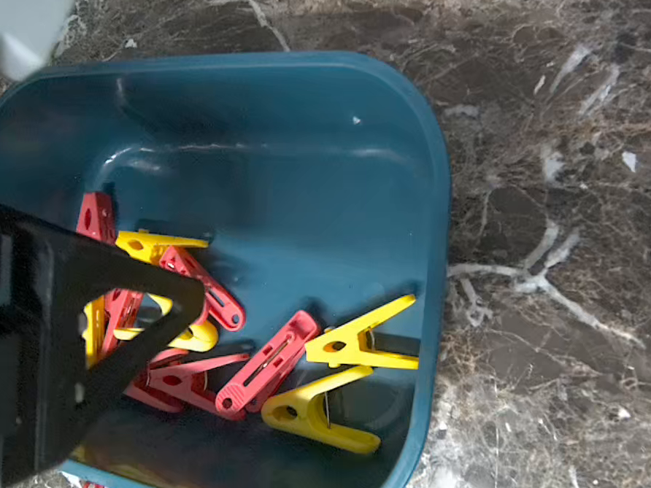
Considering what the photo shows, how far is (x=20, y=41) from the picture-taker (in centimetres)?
14.3

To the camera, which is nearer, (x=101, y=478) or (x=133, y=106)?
(x=101, y=478)

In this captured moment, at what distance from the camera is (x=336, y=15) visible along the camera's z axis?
10.34 inches

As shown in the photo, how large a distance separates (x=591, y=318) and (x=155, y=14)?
0.294 meters

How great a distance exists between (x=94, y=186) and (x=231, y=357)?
13.7 centimetres

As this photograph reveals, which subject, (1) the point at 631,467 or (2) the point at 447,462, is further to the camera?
(2) the point at 447,462

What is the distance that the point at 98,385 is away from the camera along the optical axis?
0.556 ft

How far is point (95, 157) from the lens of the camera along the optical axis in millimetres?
300

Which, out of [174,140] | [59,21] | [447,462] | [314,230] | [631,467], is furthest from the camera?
[174,140]

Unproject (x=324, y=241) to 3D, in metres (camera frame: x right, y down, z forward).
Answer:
(0.000, -0.001, 0.247)

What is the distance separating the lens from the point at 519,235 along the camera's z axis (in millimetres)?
213

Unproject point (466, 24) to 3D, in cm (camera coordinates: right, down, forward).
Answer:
(6.9, -9.9, 23.3)

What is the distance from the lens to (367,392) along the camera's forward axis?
22.8cm

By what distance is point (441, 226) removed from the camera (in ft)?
0.523

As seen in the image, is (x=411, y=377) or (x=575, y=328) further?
(x=411, y=377)

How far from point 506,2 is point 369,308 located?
0.150 meters

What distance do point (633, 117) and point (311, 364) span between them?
0.177m

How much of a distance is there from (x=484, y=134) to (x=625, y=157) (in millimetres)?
60

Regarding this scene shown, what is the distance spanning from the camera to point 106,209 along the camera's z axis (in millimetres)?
297

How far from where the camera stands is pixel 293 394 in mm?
229

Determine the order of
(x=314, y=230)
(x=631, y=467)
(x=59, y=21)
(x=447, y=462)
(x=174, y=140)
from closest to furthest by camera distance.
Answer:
(x=59, y=21) < (x=631, y=467) < (x=447, y=462) < (x=314, y=230) < (x=174, y=140)

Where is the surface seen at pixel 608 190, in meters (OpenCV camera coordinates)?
(0.120, -0.021, 0.200)

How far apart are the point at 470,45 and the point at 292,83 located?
92 millimetres
